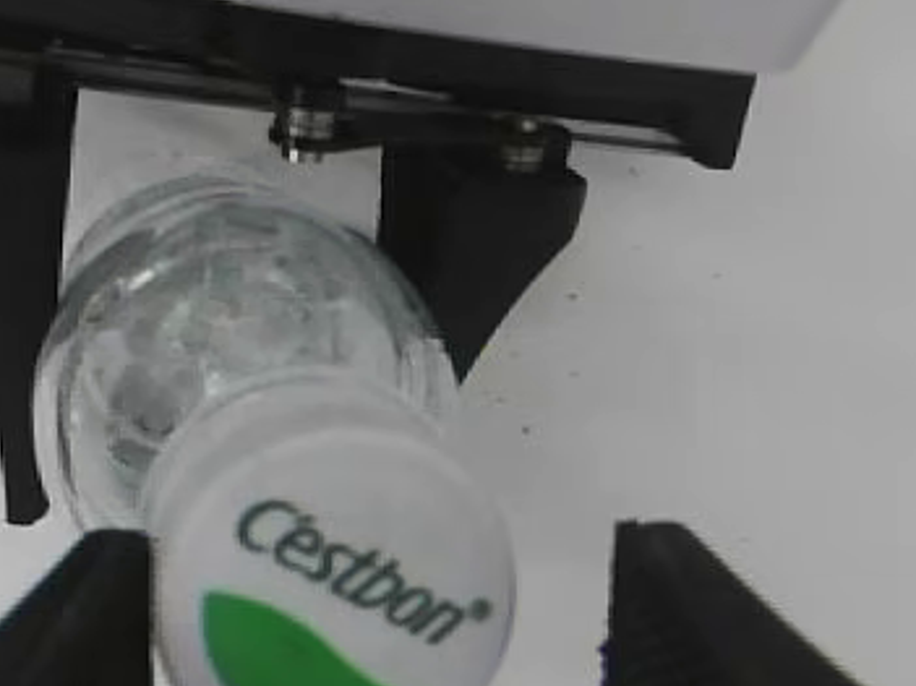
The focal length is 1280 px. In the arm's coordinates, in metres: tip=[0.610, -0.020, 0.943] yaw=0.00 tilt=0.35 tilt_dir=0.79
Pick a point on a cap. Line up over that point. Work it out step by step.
Cap: pixel (337, 603)
Going straight down, the gripper lands at: (390, 627)
Error right in the picture ≈ -0.010 m
Error up in the picture ≈ 0.010 m
Picture right, in the arm's axes = (cos(yaw), sin(yaw)) = (cos(0.00), sin(0.00)) = (1.000, 0.000)
Picture up, in the arm's axes = (-sin(yaw), cos(yaw)) = (0.000, 1.000)
Move = error right · picture right + error up · picture up = -0.010 · (1.000, 0.000) + 0.010 · (0.000, 1.000) = (-0.010, 0.010) m
Goal = tip + move = (0.610, -0.020) + (-0.010, 0.010) = (0.600, -0.010) m
Length of the move = √((-0.010)² + 0.010²) = 0.014 m
Lined up to begin with (within 0.02 m)? 0.014 < 0.02, so yes
